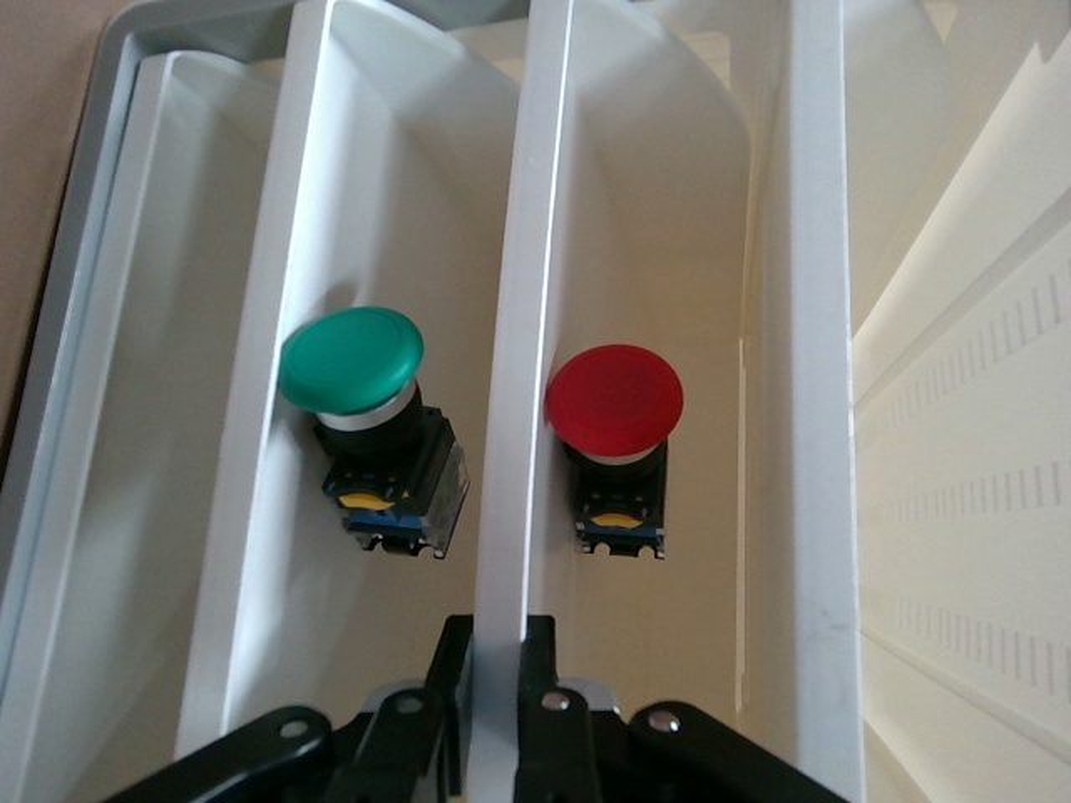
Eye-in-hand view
After releasing the red-capped button seen at x=614, y=400, which way in the camera image should the wrist move to get to the green-capped button seen at x=347, y=360, right or left? Format: JSON

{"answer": "left"}

Which side edge of the image, right or left, would the green-capped button seen at x=347, y=360 reach first if pushed sideways along the shortest route out? Format: JSON

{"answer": "left"}

